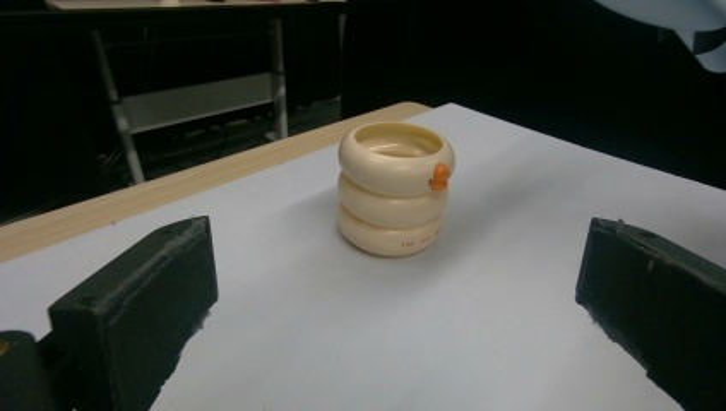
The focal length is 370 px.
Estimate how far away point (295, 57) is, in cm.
220.7
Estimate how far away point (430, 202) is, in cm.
31.5
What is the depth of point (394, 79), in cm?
143.2
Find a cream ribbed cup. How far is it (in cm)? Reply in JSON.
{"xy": [394, 187], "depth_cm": 29.8}
